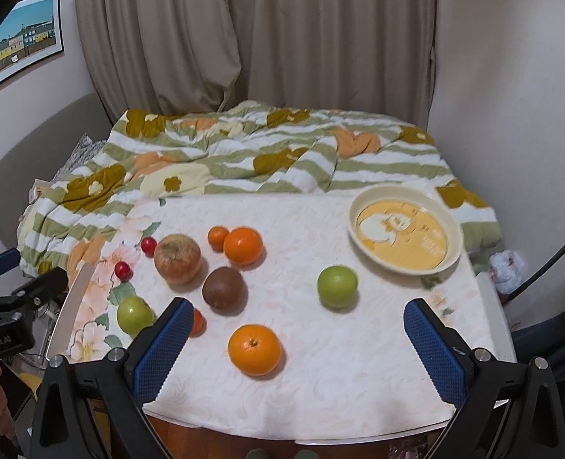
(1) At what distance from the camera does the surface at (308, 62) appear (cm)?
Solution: It's about 117.8 cm away.
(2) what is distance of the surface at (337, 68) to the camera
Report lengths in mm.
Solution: The surface at (337, 68) sits about 1160 mm away.
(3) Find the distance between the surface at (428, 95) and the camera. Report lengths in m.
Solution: The surface at (428, 95) sits about 1.081 m away.
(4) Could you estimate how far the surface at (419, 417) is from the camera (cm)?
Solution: About 18.5 cm.
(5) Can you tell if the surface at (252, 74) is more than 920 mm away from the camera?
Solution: Yes
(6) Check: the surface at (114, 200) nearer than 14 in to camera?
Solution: No
